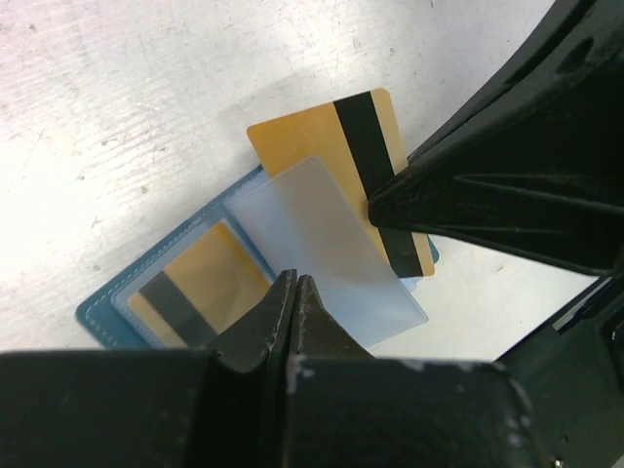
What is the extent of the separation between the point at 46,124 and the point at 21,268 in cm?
6.0

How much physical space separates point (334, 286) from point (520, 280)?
0.162 meters

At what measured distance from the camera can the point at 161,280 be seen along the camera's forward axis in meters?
0.150

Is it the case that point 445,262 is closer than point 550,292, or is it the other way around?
point 445,262

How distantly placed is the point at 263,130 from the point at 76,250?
99 millimetres

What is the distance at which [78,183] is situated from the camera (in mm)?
161

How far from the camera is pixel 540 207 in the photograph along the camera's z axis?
11.8 cm

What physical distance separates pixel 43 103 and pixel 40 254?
62mm

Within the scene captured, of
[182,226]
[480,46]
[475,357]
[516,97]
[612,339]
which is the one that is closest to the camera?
[516,97]

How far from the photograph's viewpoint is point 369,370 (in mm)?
33

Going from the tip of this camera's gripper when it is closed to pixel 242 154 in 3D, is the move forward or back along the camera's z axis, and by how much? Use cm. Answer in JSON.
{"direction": "forward", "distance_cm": 3.5}

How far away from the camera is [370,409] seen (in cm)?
3.1

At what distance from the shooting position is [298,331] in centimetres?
8.9

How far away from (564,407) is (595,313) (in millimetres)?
75

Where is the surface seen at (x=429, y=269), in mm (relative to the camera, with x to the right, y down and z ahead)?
(51, 13, 163)

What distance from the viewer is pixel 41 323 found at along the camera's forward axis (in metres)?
0.162

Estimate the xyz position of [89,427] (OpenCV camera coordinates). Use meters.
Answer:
(-0.017, 0.015, 0.030)

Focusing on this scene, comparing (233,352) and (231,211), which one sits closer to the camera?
(233,352)

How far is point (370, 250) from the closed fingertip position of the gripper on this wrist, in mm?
33

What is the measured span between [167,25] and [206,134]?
0.049 meters

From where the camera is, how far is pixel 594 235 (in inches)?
4.57

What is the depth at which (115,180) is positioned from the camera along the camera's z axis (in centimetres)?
16.6

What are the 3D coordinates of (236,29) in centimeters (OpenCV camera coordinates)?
(-3.4, -9.7, 17.7)

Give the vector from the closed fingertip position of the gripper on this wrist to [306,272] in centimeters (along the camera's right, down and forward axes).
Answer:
(0.4, -0.3, 0.8)

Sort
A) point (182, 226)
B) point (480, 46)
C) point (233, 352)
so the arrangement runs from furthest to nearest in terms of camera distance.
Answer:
point (480, 46), point (182, 226), point (233, 352)

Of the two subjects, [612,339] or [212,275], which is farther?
[612,339]

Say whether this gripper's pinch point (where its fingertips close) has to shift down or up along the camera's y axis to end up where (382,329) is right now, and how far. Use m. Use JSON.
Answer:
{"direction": "down", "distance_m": 0.023}
